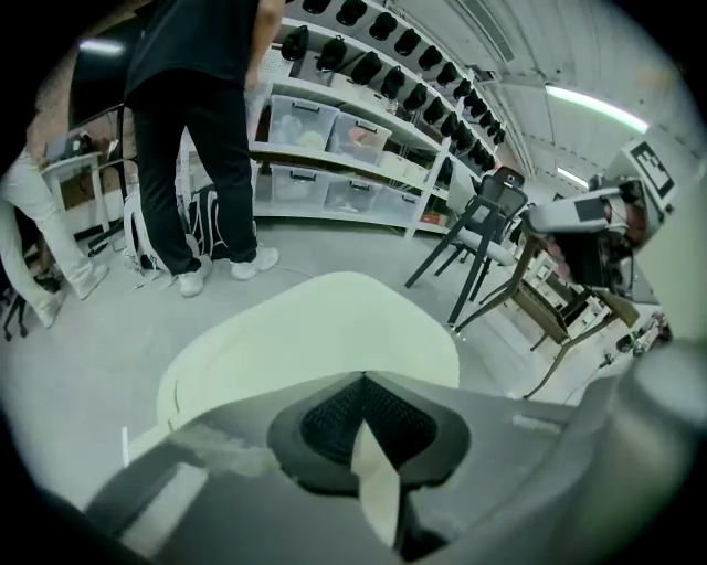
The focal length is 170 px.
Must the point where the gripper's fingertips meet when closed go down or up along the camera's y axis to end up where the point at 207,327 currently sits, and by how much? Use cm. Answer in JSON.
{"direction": "down", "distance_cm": 9.7}

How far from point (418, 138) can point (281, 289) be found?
157.4 centimetres

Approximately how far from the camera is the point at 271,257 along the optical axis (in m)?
0.81

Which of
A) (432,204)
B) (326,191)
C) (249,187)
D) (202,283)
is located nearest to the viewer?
(249,187)

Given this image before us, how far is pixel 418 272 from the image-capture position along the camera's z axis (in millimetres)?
933

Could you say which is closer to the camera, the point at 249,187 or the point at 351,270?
the point at 249,187

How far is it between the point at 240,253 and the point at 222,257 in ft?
0.83

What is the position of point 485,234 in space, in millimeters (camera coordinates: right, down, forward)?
(532, -217, 575)

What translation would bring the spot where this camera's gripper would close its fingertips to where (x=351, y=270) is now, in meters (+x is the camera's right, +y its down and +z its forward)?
(-0.040, -0.149, 0.889)

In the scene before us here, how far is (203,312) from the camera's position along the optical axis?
0.52 metres

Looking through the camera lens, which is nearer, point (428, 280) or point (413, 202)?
point (428, 280)

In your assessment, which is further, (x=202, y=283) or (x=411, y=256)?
(x=411, y=256)

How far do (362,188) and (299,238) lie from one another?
0.62 metres

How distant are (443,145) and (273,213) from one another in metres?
1.57

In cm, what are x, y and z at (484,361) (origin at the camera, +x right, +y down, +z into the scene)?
(66.0, 38.9, 69.9)

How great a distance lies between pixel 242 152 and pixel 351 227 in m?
1.20

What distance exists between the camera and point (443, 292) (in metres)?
1.11

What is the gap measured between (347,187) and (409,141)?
0.86 m

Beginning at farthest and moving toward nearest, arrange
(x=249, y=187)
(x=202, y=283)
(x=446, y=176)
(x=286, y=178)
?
(x=446, y=176) → (x=286, y=178) → (x=202, y=283) → (x=249, y=187)

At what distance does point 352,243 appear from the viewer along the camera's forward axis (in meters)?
1.30

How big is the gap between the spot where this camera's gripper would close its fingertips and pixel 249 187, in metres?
0.71

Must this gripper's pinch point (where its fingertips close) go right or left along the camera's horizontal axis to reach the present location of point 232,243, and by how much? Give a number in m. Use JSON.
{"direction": "left", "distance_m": 0.524}

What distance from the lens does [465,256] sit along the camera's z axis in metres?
1.76

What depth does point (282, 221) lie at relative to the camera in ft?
4.19

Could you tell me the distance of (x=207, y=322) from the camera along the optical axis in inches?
19.47

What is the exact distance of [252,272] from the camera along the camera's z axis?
0.71 meters

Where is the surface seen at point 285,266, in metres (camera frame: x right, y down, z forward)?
(-0.388, -0.110, 0.860)
